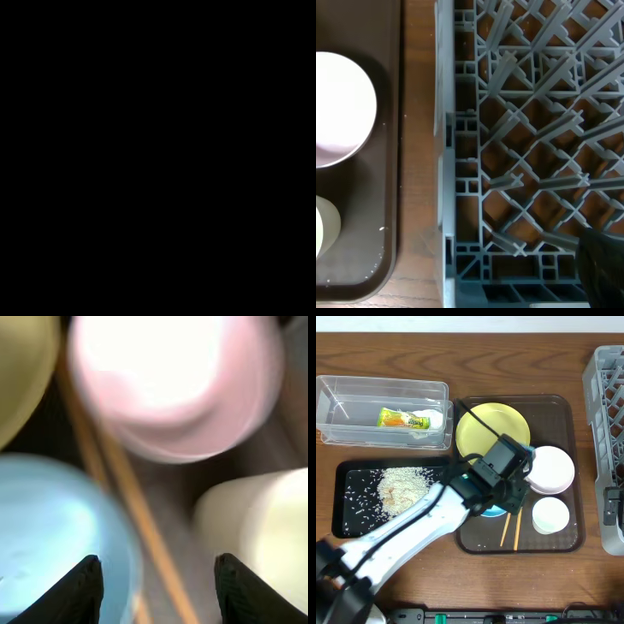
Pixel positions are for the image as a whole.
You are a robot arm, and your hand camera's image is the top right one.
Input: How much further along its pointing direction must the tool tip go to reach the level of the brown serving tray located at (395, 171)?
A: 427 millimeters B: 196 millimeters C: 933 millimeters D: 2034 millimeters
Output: B
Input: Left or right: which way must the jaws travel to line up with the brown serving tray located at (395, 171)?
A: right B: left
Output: B
